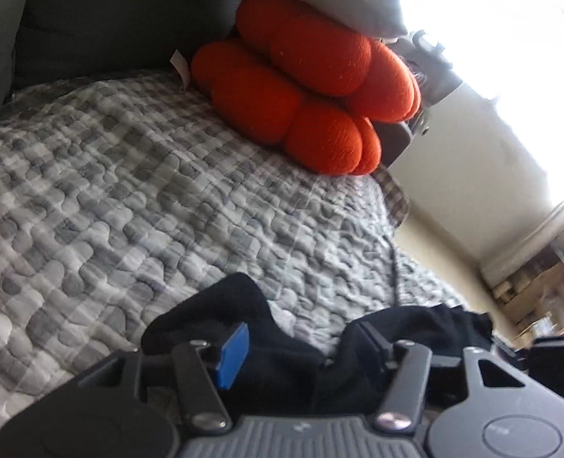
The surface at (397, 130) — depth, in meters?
That's 0.692 m.
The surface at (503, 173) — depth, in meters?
That's 2.014 m.
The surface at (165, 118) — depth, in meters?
That's 0.341 m.
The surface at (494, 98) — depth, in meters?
That's 1.814 m.
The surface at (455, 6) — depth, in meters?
That's 1.594 m.
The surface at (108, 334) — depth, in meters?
That's 0.145 m.
